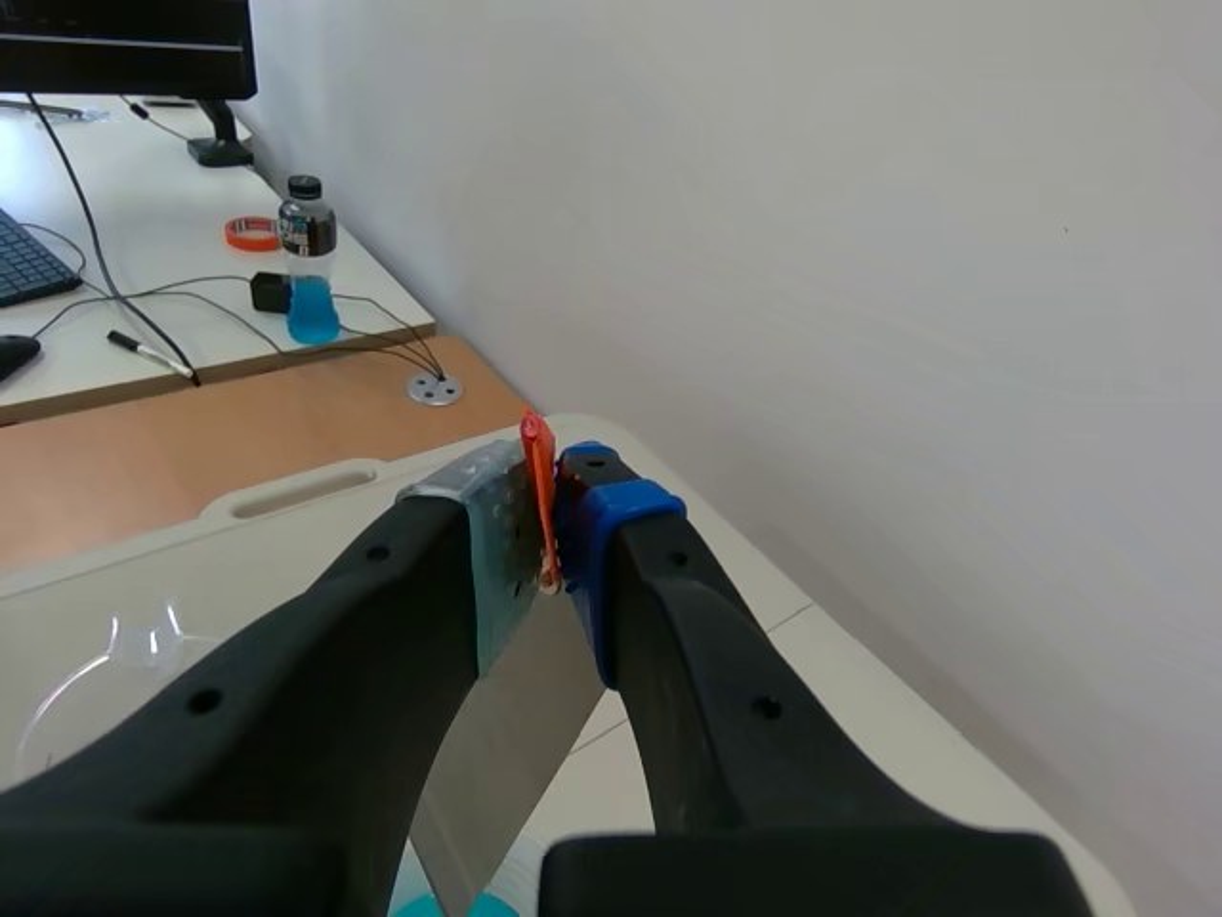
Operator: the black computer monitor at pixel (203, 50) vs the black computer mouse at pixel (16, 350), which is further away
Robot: black computer monitor
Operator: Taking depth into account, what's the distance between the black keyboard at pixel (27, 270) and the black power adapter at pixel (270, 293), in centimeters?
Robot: 31.4
